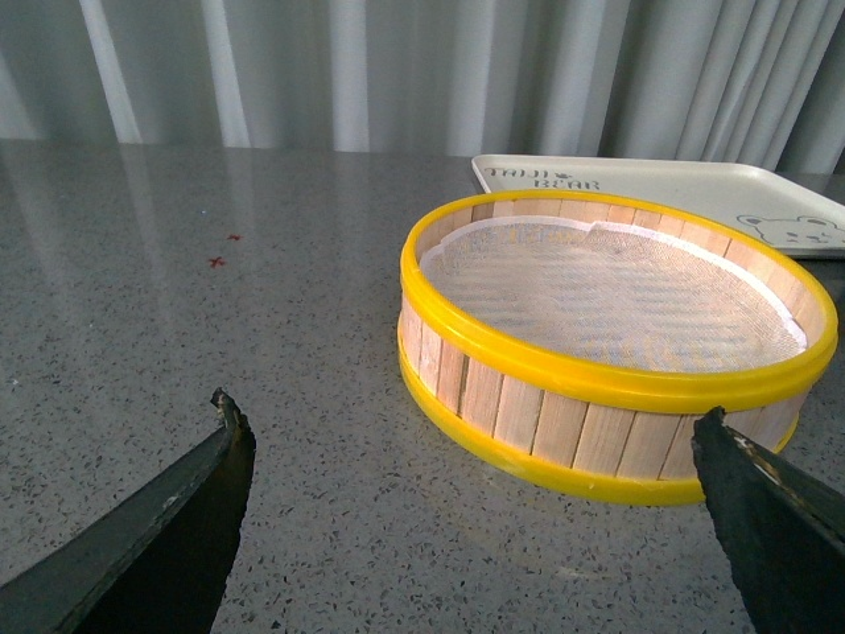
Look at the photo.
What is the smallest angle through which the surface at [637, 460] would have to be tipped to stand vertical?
approx. 1 degree
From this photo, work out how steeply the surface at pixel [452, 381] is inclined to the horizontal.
approx. 89 degrees
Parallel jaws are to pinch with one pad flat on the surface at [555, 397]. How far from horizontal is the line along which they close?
approx. 8 degrees
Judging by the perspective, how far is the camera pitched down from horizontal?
approx. 31 degrees
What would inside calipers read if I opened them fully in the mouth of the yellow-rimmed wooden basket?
approx. 0.212 metres
